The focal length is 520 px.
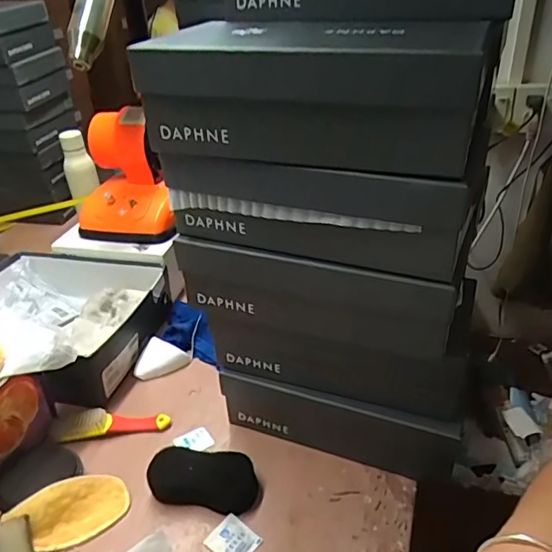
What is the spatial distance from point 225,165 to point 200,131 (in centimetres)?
4.0

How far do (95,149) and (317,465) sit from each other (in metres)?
0.669

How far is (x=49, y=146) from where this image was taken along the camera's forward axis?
1.108m

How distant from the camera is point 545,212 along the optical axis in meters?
1.105

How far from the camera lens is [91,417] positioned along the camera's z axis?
2.308 ft

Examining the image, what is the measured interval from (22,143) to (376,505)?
3.315 ft

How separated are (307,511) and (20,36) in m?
1.022

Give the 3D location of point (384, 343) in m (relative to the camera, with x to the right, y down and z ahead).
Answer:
(0.111, 0.069, 0.533)

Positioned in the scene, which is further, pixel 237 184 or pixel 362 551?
pixel 362 551

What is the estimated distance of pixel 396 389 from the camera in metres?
0.579

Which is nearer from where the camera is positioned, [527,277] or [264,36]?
[264,36]

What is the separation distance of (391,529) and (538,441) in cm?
61.9

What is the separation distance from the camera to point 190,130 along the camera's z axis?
0.482 m

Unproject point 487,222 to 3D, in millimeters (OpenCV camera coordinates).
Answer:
(457, -115, 1120)

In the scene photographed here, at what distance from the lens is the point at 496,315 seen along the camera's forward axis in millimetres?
1255

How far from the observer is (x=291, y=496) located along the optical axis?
61.9 centimetres

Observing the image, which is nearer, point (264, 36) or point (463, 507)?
point (264, 36)

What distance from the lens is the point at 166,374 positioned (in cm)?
80.8

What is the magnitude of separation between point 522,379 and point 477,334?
145 mm

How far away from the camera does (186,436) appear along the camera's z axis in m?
0.698

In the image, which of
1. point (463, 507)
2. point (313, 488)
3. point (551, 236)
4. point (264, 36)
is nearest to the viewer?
point (264, 36)

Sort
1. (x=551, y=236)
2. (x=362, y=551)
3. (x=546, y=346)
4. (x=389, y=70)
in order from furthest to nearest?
(x=546, y=346), (x=551, y=236), (x=362, y=551), (x=389, y=70)

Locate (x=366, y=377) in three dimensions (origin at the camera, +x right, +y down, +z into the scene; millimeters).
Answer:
(101, 113, 580)
